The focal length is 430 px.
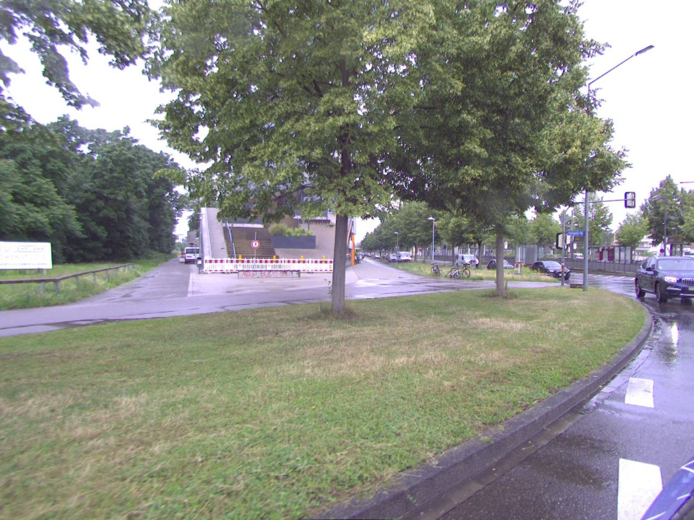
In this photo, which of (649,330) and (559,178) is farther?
(559,178)

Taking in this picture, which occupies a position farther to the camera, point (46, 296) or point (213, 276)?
point (213, 276)

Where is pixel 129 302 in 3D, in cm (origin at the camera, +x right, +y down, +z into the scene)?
(-657, 123, 1305)

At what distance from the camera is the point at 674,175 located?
2498 inches

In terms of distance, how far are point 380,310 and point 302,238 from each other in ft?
90.7

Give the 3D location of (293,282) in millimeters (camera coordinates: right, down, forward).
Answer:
(-2946, 1206, 23757)

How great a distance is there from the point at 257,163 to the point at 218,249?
98.4 feet

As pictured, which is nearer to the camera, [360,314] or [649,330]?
[649,330]

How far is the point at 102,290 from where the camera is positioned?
1694 centimetres

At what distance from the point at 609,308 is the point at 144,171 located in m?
56.6

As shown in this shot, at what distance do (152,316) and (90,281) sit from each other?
887cm

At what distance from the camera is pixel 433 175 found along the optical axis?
365 inches

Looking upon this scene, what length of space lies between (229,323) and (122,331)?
83.9 inches

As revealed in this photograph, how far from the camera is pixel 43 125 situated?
4.81 metres

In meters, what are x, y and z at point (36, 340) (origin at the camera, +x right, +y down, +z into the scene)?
(-5.39, 1.35, 7.52)

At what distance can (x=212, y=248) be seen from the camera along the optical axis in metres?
36.6

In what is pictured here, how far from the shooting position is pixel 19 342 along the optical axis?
24.2 feet

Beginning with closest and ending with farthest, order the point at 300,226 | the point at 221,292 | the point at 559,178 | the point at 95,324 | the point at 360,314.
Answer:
the point at 95,324, the point at 360,314, the point at 559,178, the point at 221,292, the point at 300,226

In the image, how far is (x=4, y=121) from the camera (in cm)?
444

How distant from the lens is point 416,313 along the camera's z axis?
12.0m

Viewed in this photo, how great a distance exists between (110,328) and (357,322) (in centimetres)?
517

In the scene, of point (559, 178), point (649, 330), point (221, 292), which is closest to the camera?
point (649, 330)

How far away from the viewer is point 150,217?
77694 millimetres
